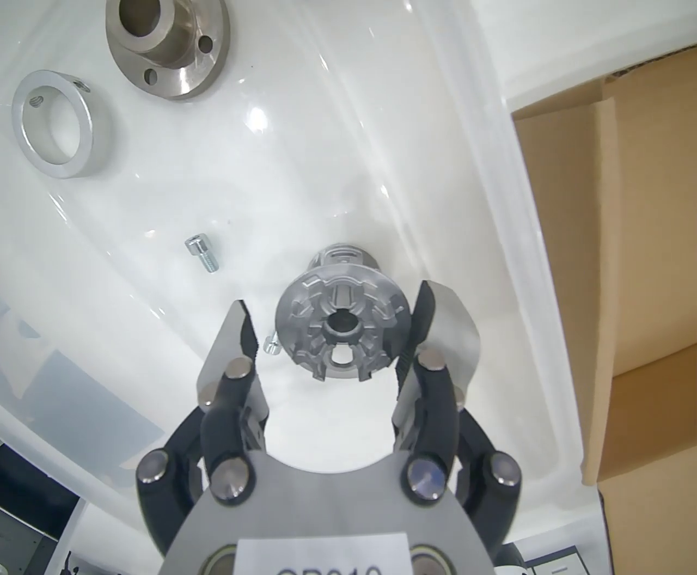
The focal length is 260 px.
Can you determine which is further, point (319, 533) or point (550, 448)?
point (550, 448)

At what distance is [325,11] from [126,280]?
0.626 ft

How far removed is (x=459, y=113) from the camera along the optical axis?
0.125 metres

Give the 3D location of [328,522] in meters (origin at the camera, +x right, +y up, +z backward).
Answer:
(-0.002, -0.047, -0.051)

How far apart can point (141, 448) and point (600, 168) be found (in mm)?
378

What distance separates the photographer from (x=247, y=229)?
0.508ft

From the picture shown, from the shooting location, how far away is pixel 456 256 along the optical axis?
0.158 m

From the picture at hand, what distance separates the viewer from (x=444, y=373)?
0.081m

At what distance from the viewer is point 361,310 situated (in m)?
0.107

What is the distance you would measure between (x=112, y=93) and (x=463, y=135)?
180 millimetres

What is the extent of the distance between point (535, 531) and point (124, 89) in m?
0.578

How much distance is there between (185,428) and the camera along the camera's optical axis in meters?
0.077

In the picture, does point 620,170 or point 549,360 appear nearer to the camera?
point 620,170

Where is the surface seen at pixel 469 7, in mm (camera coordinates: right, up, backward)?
(58, 124, -105)

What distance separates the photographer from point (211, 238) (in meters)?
0.158

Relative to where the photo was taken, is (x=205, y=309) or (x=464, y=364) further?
(x=205, y=309)

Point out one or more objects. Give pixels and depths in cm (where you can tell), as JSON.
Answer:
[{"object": "plain silver ring", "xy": [56, 122]}, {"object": "grey cast hub", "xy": [337, 327], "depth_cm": 11.2}, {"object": "holed flange", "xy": [165, 47], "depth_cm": 10.0}, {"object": "clear tub", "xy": [480, 179]}]

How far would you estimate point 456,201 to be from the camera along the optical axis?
0.470ft
